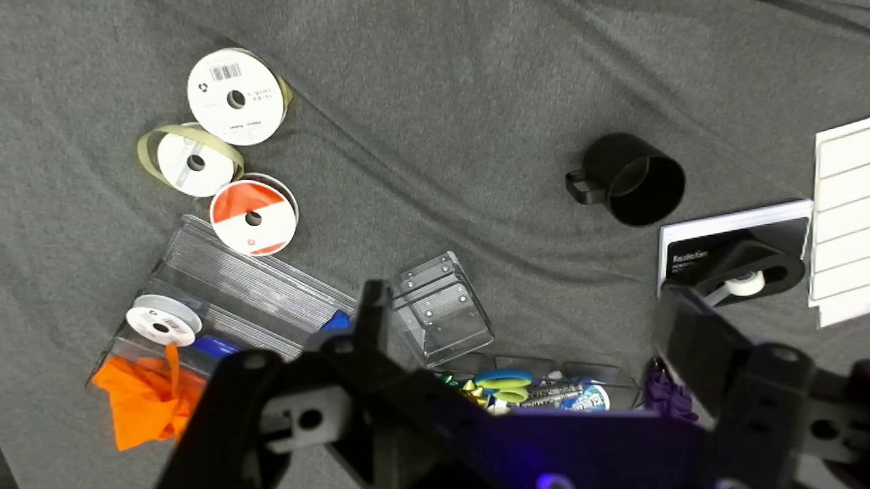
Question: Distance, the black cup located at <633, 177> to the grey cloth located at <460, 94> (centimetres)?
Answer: 23.2 centimetres

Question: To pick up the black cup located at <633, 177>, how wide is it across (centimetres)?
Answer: 12.1 centimetres

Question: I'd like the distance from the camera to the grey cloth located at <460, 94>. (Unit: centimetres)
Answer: 57.2 centimetres

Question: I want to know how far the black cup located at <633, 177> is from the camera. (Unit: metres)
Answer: 0.605 metres

